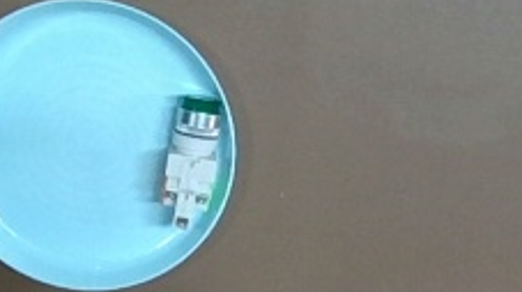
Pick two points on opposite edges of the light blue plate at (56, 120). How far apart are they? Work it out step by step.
Actual span ≈ 18.3 cm
Edge pixels: (46, 282), (125, 6)
Span in the image = √((125 − 46)² + (282 − 6)²) = 287 px
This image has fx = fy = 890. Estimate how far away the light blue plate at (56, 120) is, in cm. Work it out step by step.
Distance = focal length × actual span / span in the image = 890 × 18.3 / 287 = 56.7 cm
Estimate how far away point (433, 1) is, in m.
0.553
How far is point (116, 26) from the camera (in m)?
0.545
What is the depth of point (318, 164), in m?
0.582
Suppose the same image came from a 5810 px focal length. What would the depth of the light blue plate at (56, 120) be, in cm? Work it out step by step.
Distance = focal length × actual span / span in the image = 5810 × 18.3 / 287 = 370.5 cm
